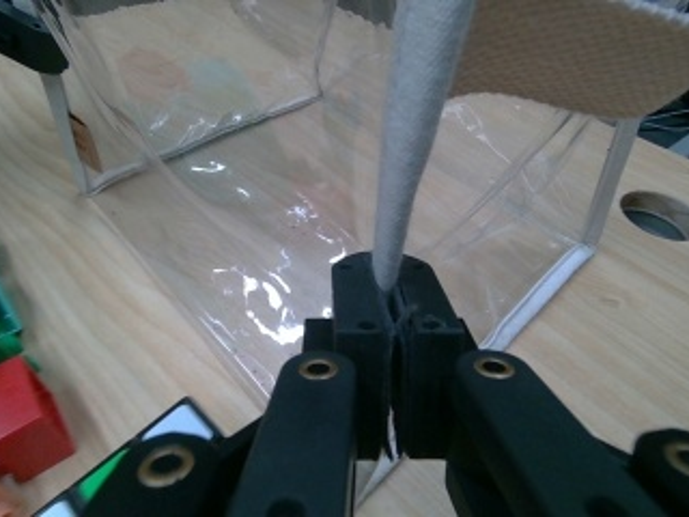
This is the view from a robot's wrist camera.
**How far back from the lens is point (649, 399)?**
210mm

**How far back from the lens is point (147, 360)?**
212mm

**How far back from the lens is point (227, 375)?**
209mm

**How far back from the lens is point (563, 317)?**
240mm

**How far back from the lens is point (511, 306)?**
241mm

**How far back from the lens is point (190, 203)?**
289mm

**Next, the distance between point (336, 362) and point (649, 399).**
201mm

